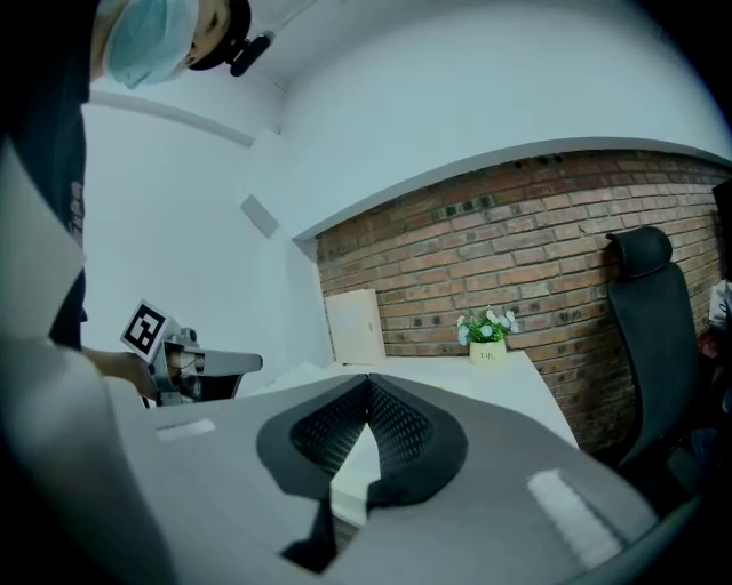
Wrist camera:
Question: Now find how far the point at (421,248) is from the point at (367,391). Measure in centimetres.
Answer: 64.2

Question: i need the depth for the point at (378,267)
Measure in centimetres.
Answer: 76.5

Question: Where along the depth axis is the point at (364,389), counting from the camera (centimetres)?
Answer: 9.9

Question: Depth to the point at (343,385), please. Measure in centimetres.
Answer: 9.2

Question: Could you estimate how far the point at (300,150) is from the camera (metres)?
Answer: 0.775

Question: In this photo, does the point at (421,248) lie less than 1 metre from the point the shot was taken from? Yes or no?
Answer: yes

